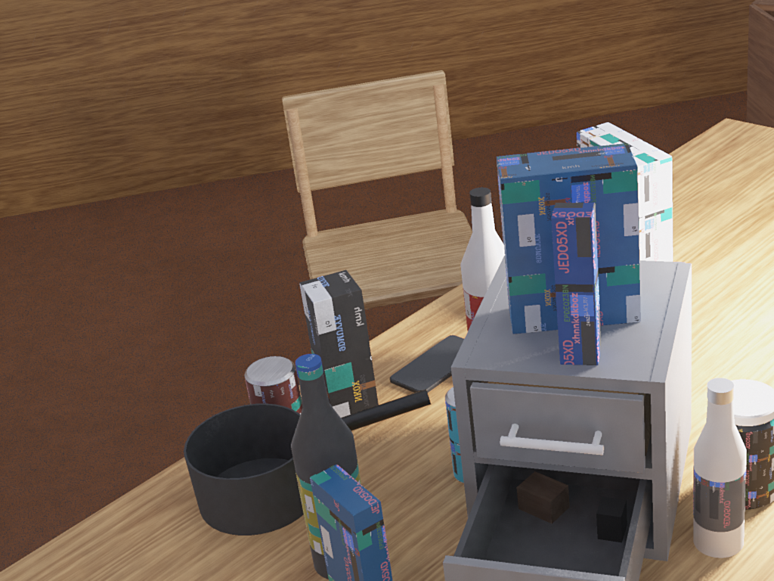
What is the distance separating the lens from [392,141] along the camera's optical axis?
3.28m

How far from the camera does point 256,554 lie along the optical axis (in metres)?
1.63

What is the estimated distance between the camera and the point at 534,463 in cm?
151.4

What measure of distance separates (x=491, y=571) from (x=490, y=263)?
0.56m

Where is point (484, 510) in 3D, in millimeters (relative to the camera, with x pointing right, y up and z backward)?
(118, -266, -1525)

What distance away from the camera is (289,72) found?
4.77 meters

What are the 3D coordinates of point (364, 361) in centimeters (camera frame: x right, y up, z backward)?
(-3.2, -10.3, -181.5)

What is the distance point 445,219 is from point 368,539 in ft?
6.66

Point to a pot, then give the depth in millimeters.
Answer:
(257,452), 1795 millimeters

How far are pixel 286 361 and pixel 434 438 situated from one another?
241 millimetres

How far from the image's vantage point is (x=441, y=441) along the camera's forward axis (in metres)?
1.79

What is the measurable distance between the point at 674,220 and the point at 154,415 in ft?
5.83

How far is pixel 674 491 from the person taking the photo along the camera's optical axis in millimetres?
1567

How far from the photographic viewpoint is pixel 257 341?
12.541 ft

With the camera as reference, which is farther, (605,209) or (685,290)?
(685,290)

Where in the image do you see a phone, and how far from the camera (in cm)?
[429,367], 194.9 cm

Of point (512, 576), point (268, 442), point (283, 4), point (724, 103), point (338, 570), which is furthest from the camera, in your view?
point (724, 103)

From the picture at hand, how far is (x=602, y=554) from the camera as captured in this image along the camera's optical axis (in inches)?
59.91

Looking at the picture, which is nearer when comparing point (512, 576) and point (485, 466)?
point (512, 576)
